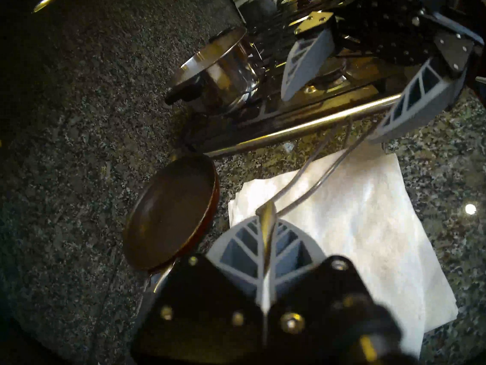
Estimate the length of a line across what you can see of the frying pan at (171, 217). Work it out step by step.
True span ≈ 20.3 cm
Edge pixels: (139, 269), (206, 156)
Span in pixels = √((206 - 139)² + (269 - 156)²) = 131 px
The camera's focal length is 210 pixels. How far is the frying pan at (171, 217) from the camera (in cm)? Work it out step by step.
Distance from the camera = focal length · true span / span in pixels = 210 · 20.3 / 131 = 32.5 cm
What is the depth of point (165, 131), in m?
0.536
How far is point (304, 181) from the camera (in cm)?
21.5
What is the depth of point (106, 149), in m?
0.391
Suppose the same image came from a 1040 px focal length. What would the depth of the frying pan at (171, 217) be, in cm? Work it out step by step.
Distance from the camera = focal length · true span / span in pixels = 1040 · 20.3 / 131 = 161.2 cm
